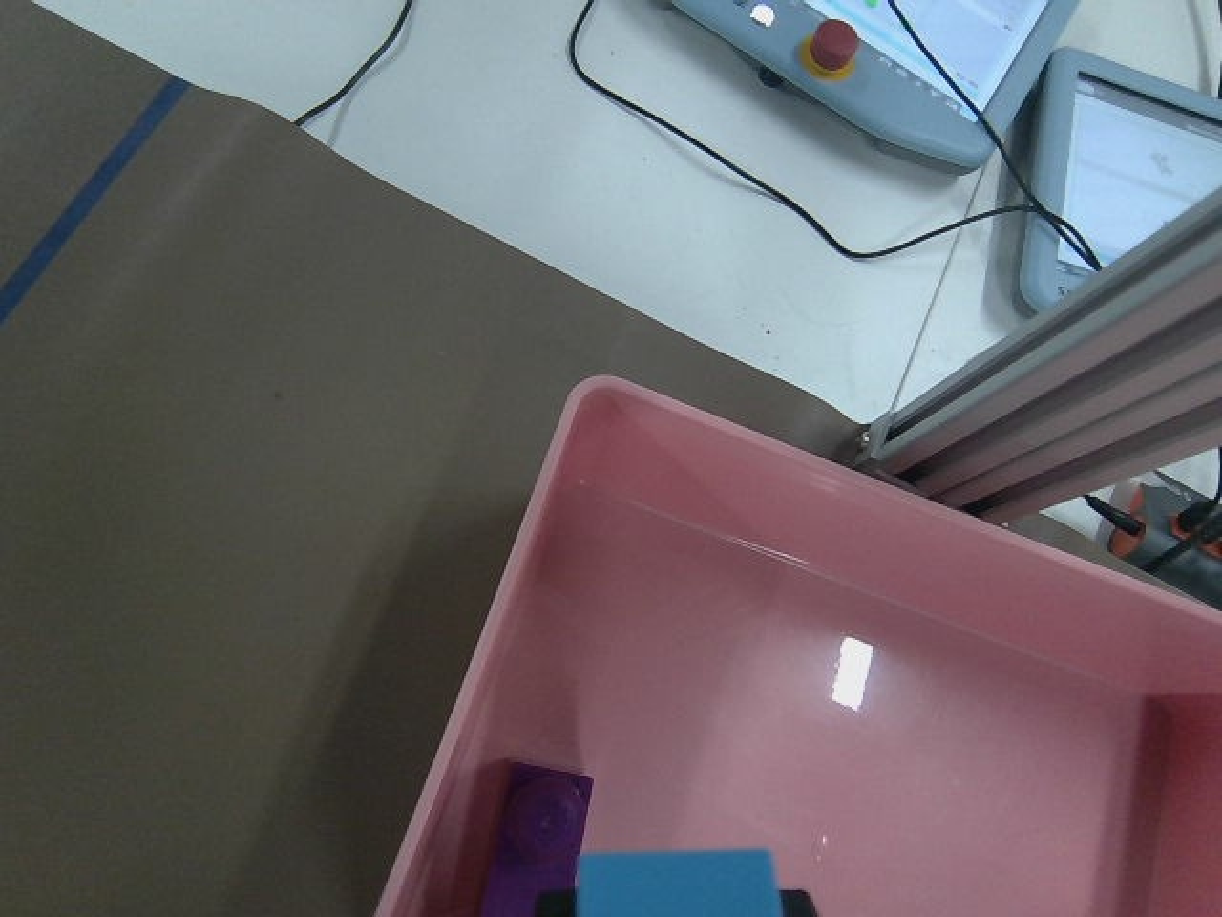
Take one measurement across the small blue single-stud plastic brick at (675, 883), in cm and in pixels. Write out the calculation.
Physical span ≈ 3.4 cm
Endpoints: (579, 883), (776, 883)
Span in pixels = 776 - 579 = 197 px
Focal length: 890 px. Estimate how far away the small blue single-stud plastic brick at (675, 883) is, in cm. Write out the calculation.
Distance = focal length × physical span / span in pixels = 890 × 3.4 / 197 = 15.4 cm
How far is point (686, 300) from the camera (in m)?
0.556
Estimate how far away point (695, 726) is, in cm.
37.8
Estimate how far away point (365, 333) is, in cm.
40.5
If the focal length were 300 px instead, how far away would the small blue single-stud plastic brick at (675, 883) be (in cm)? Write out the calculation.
Distance = focal length × physical span / span in pixels = 300 × 3.4 / 197 = 5.2 cm
